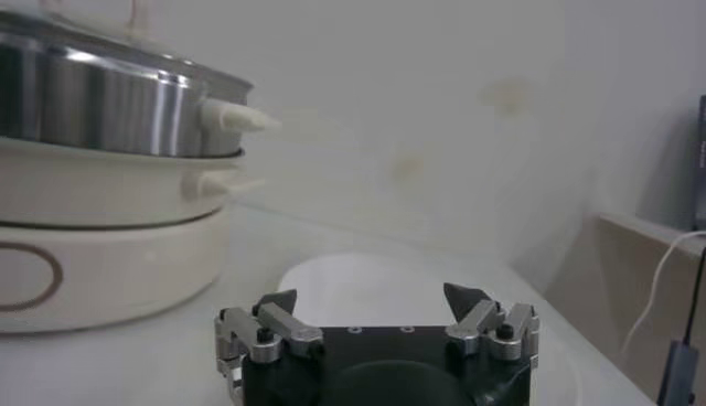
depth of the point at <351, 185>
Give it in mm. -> 727
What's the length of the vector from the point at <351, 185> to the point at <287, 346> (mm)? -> 587
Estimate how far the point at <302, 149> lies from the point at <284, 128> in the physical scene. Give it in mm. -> 54
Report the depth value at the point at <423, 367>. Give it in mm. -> 136
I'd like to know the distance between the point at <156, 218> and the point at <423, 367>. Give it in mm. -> 255
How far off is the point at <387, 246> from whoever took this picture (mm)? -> 689
